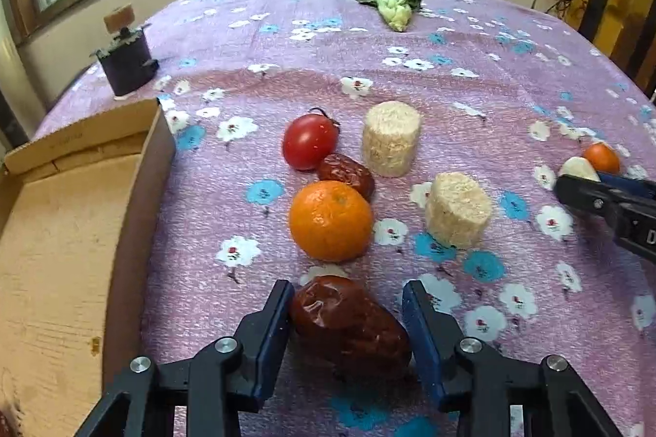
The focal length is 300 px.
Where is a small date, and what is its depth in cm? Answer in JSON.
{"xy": [337, 167], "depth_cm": 14.7}
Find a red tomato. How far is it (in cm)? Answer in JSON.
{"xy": [312, 134], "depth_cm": 15.3}
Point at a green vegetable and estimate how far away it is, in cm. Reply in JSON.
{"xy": [391, 0], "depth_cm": 31.4}
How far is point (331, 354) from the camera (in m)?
0.097
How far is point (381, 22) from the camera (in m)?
0.317
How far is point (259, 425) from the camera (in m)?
0.092
